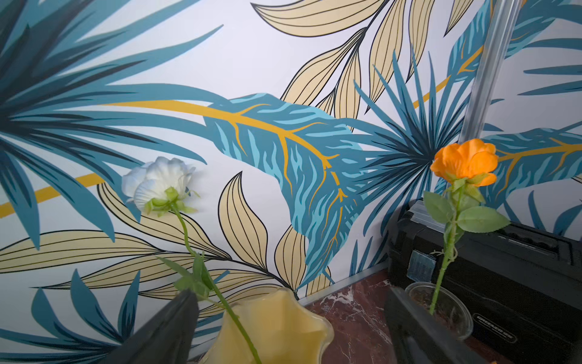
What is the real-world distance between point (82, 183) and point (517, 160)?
88.1cm

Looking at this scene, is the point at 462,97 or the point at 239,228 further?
the point at 462,97

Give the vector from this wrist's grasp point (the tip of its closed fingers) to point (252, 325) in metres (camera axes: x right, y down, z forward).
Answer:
(-0.051, 0.130, 0.176)

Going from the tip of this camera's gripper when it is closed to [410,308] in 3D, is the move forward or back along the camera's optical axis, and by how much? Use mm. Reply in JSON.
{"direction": "back", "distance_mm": 18}

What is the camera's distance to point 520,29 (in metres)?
0.454

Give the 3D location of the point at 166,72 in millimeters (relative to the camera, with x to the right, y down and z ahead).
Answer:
(-173, -142, 284)

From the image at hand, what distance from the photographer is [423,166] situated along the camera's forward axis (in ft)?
1.886

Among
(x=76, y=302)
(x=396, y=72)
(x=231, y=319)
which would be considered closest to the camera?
(x=231, y=319)

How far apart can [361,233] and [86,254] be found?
0.570 metres

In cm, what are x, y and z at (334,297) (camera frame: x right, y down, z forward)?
(11.2, 27.8, 52.1)

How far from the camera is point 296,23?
1.077 ft

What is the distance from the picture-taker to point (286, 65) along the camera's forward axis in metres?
0.344

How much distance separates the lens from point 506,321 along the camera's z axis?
367 mm

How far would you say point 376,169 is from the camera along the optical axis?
0.507 meters

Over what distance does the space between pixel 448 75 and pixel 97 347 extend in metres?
0.907

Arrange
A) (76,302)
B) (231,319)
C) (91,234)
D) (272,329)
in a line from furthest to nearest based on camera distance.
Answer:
(76,302)
(91,234)
(272,329)
(231,319)

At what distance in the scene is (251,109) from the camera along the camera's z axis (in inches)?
13.60

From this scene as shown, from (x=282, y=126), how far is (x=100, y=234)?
333 millimetres

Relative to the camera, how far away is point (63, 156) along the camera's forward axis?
0.269 meters

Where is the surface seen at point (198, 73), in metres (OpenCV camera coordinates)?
(-0.135, -0.147, 0.300)

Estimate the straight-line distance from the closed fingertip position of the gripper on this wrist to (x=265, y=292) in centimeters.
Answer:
44.6

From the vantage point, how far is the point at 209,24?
0.286 m

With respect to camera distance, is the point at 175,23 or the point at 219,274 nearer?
the point at 175,23

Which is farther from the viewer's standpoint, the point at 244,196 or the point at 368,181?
the point at 368,181

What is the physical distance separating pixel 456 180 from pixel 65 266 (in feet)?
1.946

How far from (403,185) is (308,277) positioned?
351mm

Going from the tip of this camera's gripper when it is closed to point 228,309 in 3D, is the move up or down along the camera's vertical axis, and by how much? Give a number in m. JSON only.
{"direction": "down", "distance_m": 0.103}
